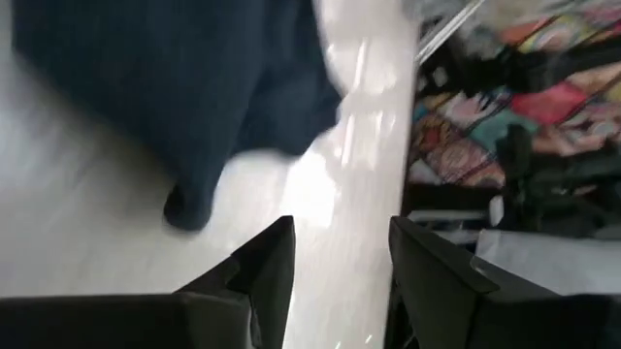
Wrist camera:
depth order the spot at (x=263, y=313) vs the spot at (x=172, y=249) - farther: spot at (x=172, y=249)
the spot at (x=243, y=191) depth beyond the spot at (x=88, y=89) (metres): 0.064
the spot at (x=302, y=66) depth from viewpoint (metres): 0.251
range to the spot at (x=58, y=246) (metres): 0.117
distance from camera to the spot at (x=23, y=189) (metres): 0.110
